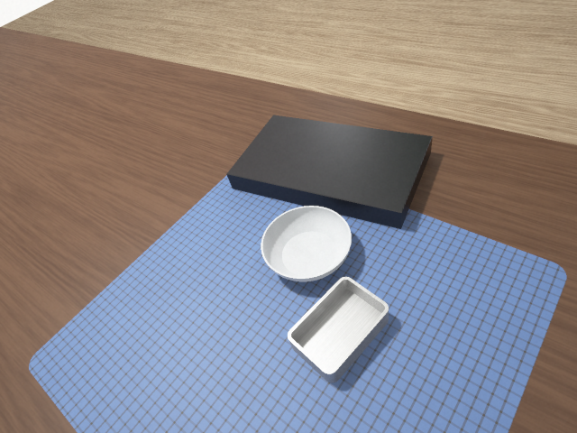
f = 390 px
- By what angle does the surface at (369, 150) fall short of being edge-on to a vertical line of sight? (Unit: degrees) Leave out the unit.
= 90
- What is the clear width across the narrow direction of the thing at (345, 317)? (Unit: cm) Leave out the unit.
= 4
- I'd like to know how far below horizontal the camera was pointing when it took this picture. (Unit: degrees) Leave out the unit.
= 47
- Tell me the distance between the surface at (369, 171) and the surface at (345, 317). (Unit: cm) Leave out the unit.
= 16
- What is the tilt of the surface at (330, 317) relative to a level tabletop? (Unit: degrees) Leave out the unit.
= 0
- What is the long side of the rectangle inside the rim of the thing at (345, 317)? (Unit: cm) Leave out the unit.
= 7
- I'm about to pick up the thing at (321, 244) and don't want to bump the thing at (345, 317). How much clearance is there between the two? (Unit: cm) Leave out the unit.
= 1
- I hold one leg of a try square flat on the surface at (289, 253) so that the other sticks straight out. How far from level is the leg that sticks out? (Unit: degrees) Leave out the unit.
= 90
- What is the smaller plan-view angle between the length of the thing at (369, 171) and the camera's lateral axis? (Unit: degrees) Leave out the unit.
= 27
